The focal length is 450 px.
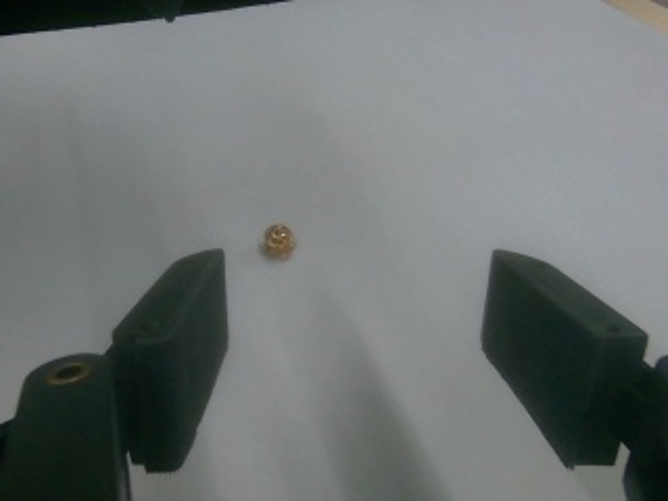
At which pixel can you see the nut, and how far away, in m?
(278, 241), 0.178 m

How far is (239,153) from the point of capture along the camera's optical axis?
0.725 feet

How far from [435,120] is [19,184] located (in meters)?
0.21

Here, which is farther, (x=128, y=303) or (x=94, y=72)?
(x=94, y=72)

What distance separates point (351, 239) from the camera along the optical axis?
0.19 meters

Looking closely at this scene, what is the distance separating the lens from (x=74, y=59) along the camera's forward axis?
0.27m

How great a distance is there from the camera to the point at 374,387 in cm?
14.7

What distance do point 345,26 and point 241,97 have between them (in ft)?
0.36

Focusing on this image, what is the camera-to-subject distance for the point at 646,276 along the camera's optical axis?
180 mm

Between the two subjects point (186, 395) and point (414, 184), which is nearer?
point (186, 395)

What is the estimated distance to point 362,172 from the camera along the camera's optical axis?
0.21 meters

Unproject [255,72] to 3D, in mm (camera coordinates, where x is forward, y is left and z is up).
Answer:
(270, 47, 107)

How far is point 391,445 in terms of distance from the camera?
0.14 metres

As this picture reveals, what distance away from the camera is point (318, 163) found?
21.8 cm

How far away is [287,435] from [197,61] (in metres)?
0.23

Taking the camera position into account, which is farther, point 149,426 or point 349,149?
point 349,149

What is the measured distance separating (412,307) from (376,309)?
13mm

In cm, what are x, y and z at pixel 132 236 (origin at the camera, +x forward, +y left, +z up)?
(18.3, 8.3, 0.6)
